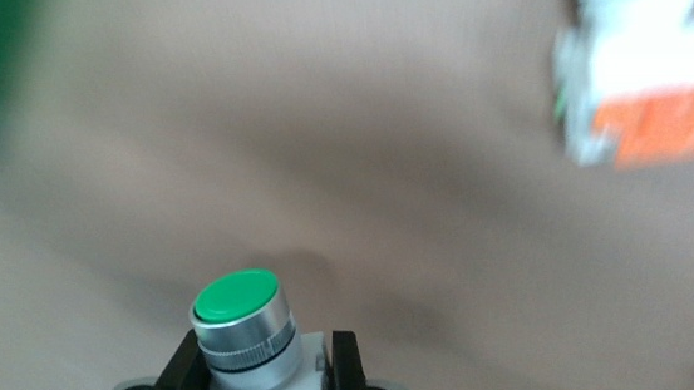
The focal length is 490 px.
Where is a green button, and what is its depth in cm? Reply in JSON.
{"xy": [239, 294], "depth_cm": 14.2}
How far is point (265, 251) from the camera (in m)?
0.185
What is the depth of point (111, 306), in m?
0.202
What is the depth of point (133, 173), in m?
0.182
